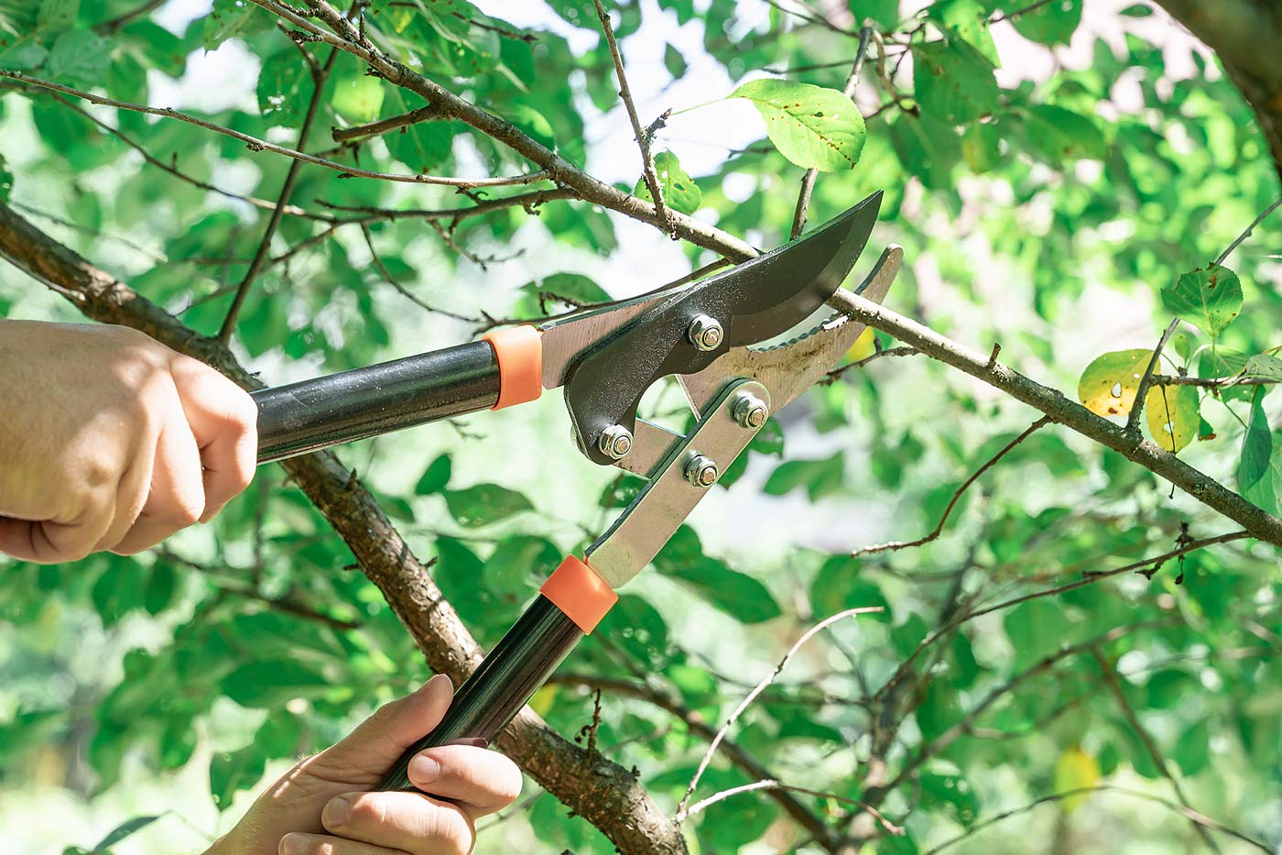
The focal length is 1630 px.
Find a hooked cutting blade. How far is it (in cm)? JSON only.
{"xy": [715, 301], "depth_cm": 64.7}
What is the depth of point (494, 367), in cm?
60.4
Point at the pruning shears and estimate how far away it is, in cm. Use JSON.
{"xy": [608, 423], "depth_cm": 64.8}
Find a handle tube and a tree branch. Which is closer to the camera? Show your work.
Handle tube: pixel (375, 400), depth ≈ 58.0 cm
Tree branch: pixel (279, 202), depth ≈ 74.5 cm
Comparison: 58.0 < 74.5
Closer: handle tube
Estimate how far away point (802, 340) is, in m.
0.669
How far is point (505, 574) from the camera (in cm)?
85.4
